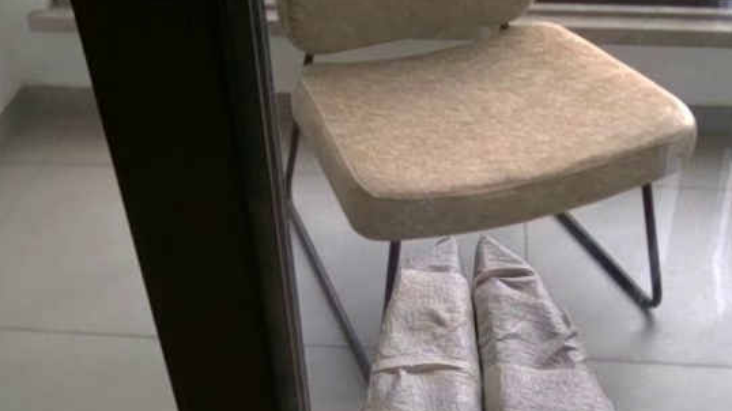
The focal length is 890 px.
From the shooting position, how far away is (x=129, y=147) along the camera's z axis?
573 millimetres

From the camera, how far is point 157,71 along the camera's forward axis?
542 mm

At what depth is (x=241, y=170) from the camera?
0.58m

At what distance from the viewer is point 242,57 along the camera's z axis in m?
0.55
